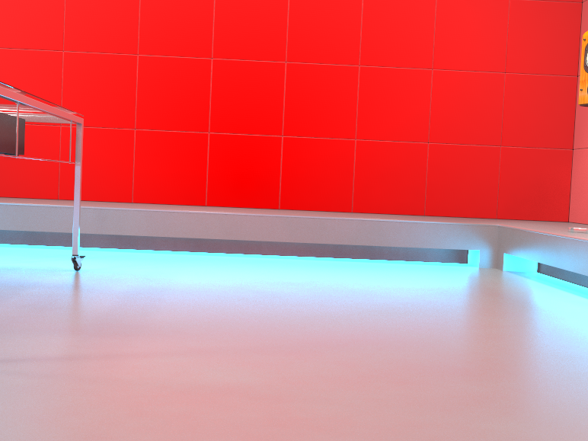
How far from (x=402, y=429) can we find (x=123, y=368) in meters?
0.64

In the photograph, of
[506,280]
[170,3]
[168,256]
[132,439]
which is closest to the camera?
[132,439]

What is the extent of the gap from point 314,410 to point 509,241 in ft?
8.85

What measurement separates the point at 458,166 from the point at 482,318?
2.48 metres

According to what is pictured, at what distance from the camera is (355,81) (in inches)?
181

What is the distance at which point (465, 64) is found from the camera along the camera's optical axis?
4649mm

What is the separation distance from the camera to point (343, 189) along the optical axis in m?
4.63

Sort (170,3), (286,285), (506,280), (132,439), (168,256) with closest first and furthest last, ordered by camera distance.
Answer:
(132,439), (286,285), (506,280), (168,256), (170,3)

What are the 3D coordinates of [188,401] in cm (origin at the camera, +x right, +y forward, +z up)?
(-20, 131, -35)

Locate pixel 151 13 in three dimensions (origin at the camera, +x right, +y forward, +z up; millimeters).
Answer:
(-953, 4469, 1391)

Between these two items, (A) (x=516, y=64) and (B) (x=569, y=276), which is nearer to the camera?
(B) (x=569, y=276)

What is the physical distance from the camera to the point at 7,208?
3.69 m

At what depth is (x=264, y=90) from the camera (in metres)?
4.56

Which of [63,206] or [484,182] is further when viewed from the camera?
[484,182]

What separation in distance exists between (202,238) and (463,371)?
2.53m

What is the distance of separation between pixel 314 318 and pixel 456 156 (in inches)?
110

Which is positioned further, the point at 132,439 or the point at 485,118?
the point at 485,118

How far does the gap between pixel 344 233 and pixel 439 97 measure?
1403 mm

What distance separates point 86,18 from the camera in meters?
4.44

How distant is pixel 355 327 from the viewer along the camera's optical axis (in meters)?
2.10

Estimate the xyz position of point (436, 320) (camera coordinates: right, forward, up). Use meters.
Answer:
(0.47, 2.28, -0.33)

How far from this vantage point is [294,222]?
3.82m

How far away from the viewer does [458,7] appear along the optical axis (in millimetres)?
4621
